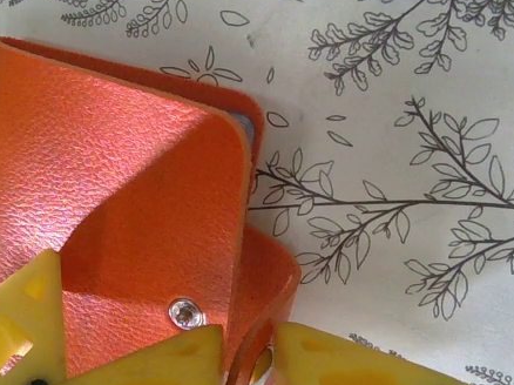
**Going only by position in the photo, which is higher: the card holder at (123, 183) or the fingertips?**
In the photo, the card holder at (123, 183) appears higher than the fingertips.

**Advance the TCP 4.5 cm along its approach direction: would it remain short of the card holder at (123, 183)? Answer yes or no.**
No

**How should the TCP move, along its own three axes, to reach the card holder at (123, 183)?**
It's 2.7 cm to the left, 2.8 cm up and 1.9 cm forward in the gripper's frame.

